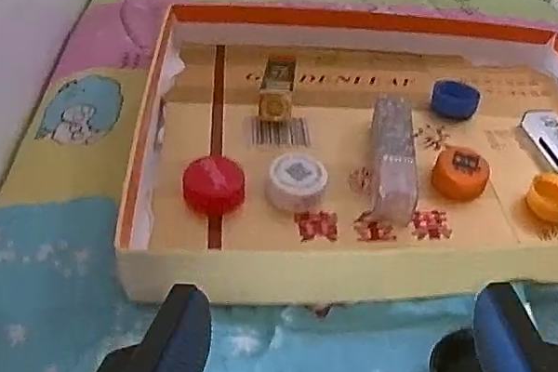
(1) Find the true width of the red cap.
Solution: 2.9 cm
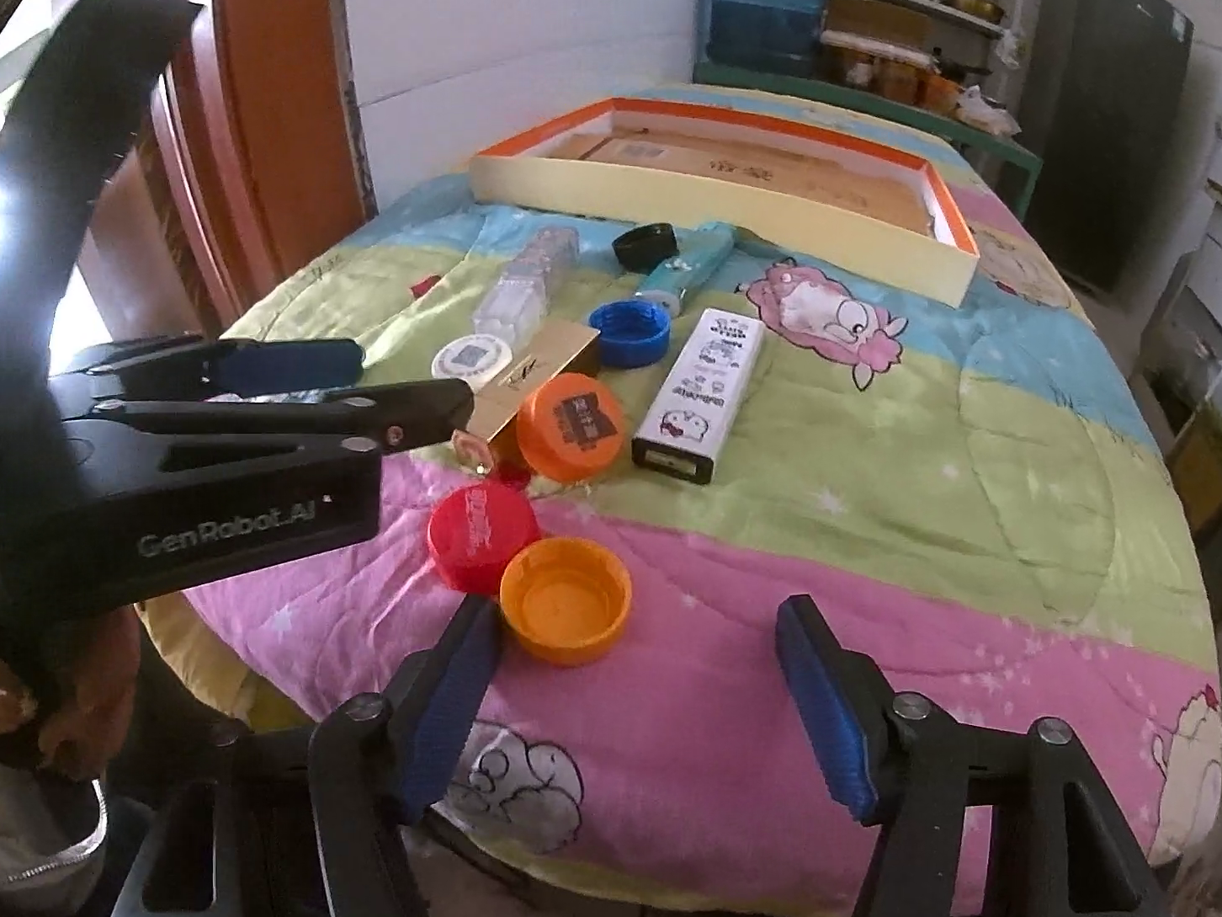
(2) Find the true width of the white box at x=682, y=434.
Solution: 2.5 cm
